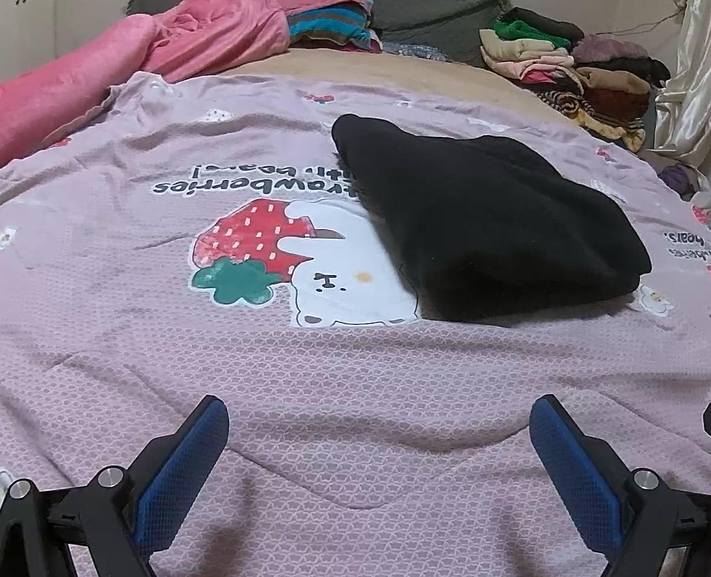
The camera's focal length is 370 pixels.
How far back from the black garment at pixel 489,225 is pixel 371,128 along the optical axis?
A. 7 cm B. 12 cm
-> B
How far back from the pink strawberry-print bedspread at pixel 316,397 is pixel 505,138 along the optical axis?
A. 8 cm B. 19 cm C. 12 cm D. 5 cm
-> B
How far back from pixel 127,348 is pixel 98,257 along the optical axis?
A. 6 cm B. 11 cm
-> A
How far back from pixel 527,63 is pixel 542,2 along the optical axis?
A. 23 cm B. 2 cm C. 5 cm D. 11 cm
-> A
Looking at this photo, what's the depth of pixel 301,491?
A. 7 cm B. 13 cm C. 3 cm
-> B
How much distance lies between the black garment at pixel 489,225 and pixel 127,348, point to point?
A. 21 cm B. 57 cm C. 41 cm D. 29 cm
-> A
